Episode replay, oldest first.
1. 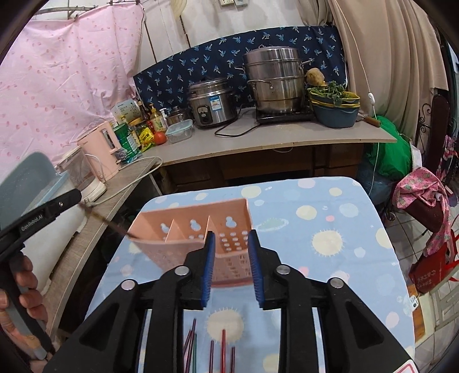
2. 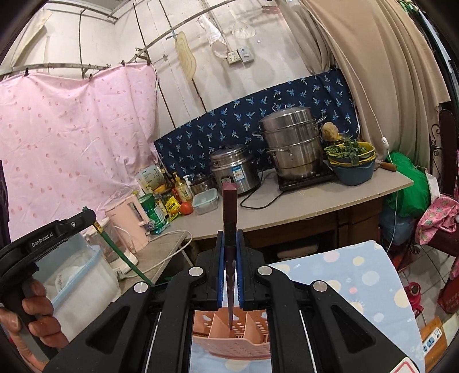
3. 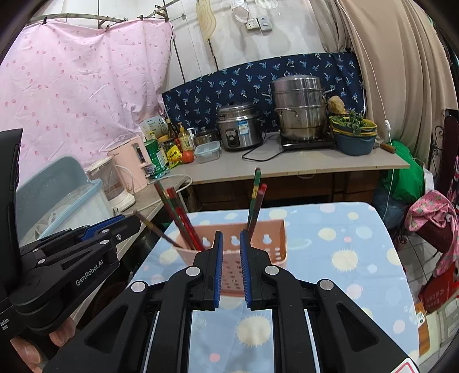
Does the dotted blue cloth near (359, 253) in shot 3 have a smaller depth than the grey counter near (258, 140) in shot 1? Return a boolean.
true
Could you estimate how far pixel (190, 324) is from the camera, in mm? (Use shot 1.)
238 millimetres
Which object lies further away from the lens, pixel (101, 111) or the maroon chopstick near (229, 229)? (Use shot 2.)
pixel (101, 111)
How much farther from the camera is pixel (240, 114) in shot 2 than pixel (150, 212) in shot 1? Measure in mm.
788 millimetres
